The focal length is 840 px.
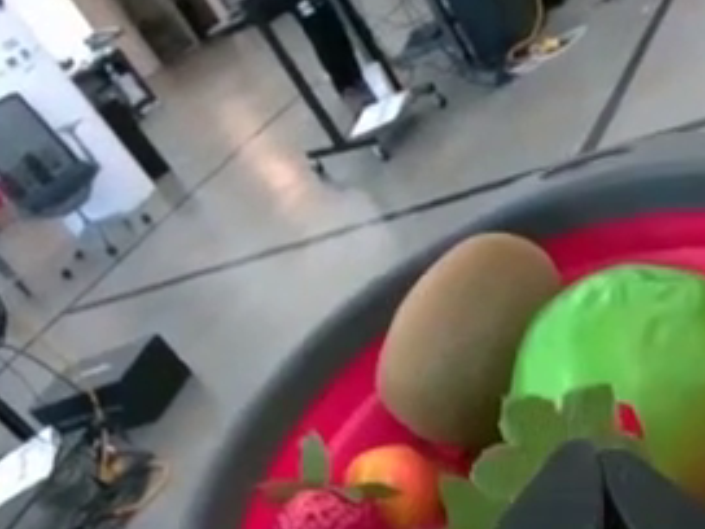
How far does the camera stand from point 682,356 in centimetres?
19.1

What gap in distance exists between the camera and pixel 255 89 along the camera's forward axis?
581.7cm

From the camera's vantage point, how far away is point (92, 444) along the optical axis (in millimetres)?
2869

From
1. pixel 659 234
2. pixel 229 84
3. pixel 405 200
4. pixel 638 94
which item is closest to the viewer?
pixel 659 234

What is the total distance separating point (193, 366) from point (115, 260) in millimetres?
1984

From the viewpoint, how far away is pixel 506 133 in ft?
11.278

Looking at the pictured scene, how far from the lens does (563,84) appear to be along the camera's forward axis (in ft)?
11.672

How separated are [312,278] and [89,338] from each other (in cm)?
141.5

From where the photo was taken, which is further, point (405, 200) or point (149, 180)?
point (149, 180)

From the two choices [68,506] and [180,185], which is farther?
[180,185]

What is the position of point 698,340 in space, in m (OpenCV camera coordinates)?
(0.084, 0.018, 0.193)

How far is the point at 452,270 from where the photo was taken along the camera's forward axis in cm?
26.2

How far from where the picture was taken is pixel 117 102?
5.365 m

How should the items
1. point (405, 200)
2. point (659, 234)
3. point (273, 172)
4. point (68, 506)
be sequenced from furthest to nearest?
point (273, 172)
point (405, 200)
point (68, 506)
point (659, 234)

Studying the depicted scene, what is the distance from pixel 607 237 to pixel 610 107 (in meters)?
3.032

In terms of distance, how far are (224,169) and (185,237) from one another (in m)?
0.762

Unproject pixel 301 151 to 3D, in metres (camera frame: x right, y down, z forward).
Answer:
(-0.246, -0.604, 4.750)

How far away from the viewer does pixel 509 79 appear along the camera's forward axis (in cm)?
396.1

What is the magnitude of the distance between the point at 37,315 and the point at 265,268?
1664 millimetres

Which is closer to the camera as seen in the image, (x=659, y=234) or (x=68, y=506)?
(x=659, y=234)

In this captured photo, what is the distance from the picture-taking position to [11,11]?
189.02 inches

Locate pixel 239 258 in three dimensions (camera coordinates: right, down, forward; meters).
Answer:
(-0.480, -0.023, 3.938)

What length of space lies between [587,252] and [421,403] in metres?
0.076
